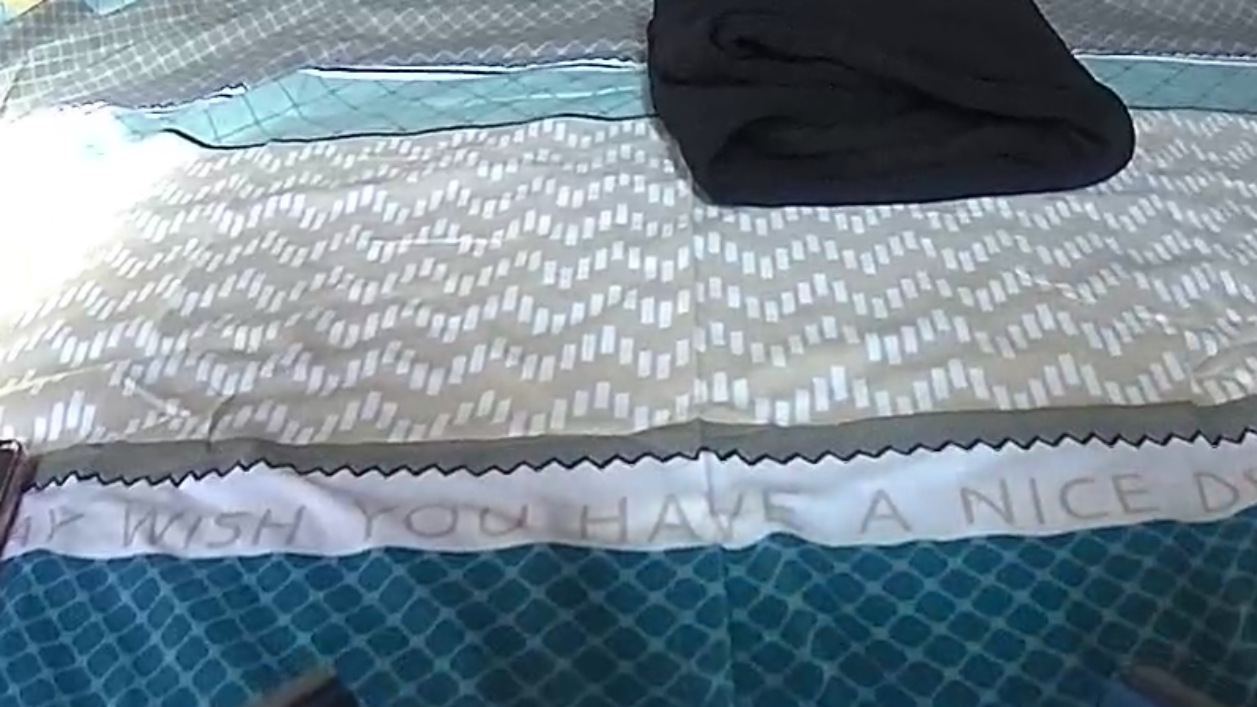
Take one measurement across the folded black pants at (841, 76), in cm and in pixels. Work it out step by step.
Actual size ~ 21.7 cm
Edge pixels: (649, 84), (1086, 66)
Size in pixels = sqrt((1086 - 649)**2 + (84 - 66)**2) = 437 px
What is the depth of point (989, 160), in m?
0.520
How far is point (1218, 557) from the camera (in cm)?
32.7
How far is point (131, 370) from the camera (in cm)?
40.9
